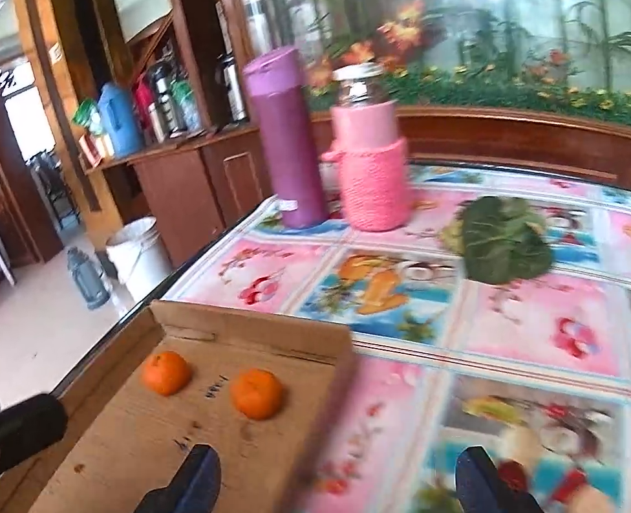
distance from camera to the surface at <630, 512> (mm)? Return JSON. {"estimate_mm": 132}
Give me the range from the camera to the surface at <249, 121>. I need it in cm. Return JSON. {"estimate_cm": 151.8}
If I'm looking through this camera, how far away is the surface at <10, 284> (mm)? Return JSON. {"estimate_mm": 2922}
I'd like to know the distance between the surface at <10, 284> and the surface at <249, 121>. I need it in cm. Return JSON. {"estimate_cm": 301.0}
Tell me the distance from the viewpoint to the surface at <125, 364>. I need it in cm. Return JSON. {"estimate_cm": 31.4}
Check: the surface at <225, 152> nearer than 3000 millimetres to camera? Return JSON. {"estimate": true}
